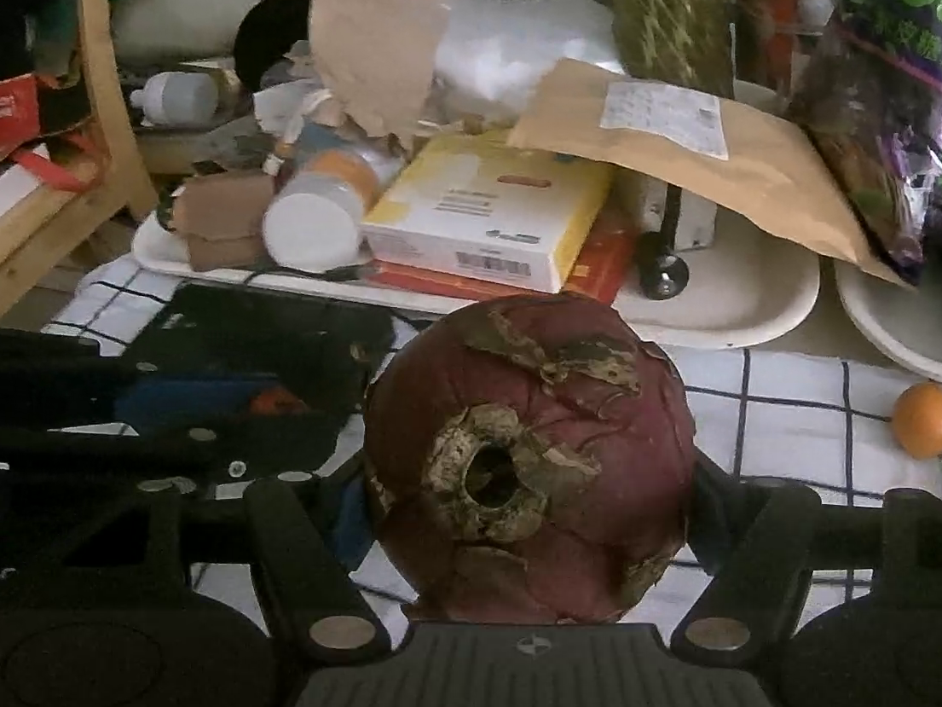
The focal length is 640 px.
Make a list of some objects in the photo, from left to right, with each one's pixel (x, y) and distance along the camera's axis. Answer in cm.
white plastic bottle: [314, 225]; 31.3 cm
yellow white box: [480, 207]; 32.0 cm
white tray: [753, 286]; 30.1 cm
brown paper envelope: [772, 176]; 27.1 cm

